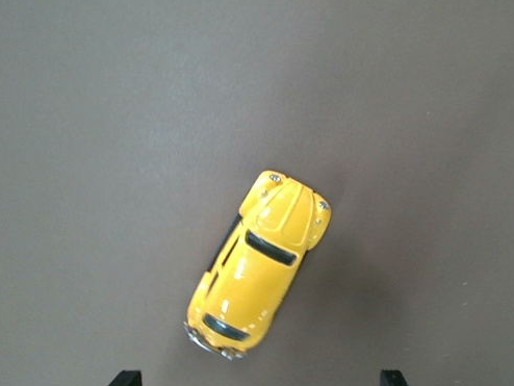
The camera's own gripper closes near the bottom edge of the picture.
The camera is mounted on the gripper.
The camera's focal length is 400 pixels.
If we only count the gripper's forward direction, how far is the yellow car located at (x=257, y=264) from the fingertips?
0.047 meters or so.
